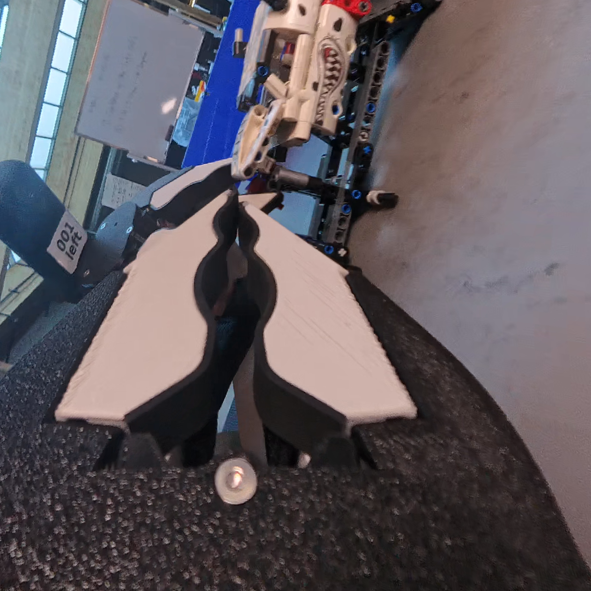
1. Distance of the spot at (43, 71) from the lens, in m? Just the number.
4.095
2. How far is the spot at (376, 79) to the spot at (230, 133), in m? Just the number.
0.415
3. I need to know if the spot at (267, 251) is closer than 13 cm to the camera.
yes
